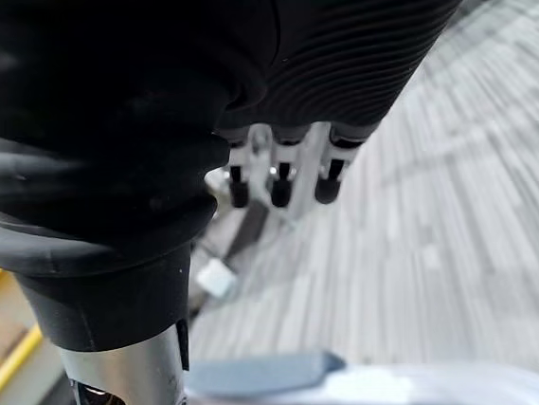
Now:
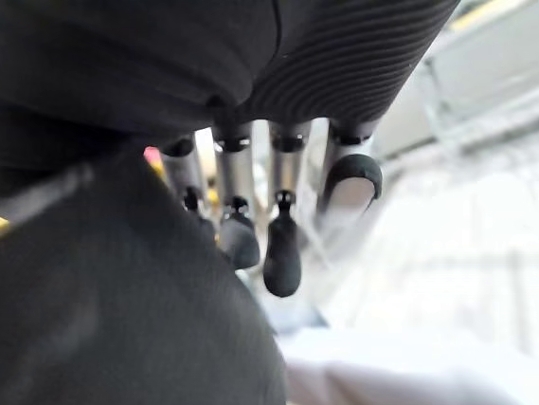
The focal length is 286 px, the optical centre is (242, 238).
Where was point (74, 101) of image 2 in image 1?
on the gripper
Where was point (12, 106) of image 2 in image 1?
on the gripper
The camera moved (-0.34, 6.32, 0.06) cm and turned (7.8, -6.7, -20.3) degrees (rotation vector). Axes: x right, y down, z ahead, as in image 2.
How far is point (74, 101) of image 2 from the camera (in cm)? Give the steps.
In image 1: it moves with the camera, so can't triangulate
Depth ≈ 4.9 cm
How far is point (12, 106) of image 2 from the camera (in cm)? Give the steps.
In image 1: it moves with the camera, so can't triangulate
Depth ≈ 4.8 cm
